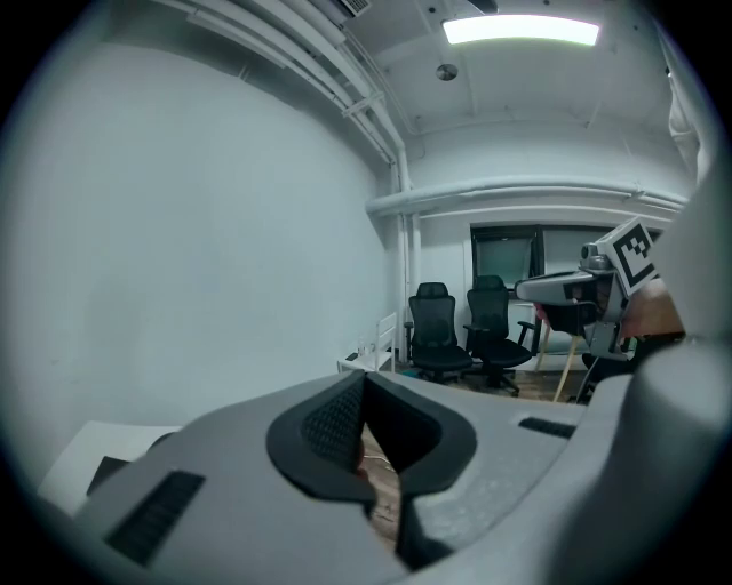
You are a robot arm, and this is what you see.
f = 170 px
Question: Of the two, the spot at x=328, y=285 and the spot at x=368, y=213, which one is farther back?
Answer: The spot at x=368, y=213 is the more distant one.

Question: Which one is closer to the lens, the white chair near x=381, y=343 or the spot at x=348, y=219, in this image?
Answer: Going with the white chair near x=381, y=343.

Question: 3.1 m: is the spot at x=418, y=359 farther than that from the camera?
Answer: No.

